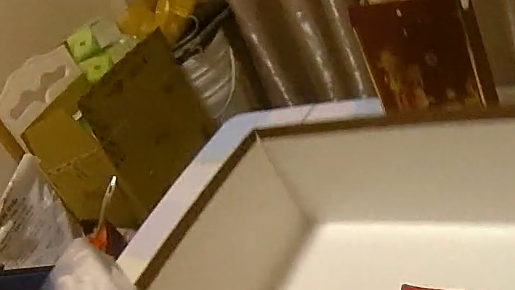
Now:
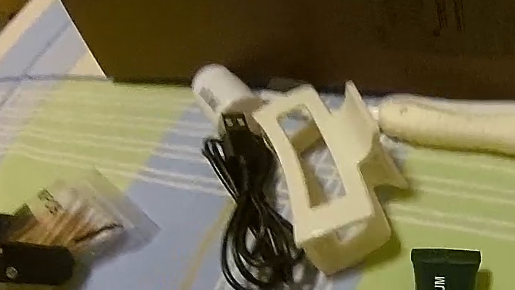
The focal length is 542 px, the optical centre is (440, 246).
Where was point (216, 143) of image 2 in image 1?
out of view
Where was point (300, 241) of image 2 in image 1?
out of view
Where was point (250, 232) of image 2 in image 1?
out of view
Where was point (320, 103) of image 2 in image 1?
out of view
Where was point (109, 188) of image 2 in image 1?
out of view
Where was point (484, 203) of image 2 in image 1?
out of view
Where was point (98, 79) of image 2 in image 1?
out of view
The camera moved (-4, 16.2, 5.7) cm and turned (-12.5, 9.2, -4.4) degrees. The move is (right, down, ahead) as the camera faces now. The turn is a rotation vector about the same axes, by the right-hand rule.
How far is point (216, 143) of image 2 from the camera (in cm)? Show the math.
Match in image 1: out of view, so can't triangulate
Depth ≈ 23.0 cm
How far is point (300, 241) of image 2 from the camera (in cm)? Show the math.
Match in image 1: out of view, so can't triangulate
Depth ≈ 18.7 cm
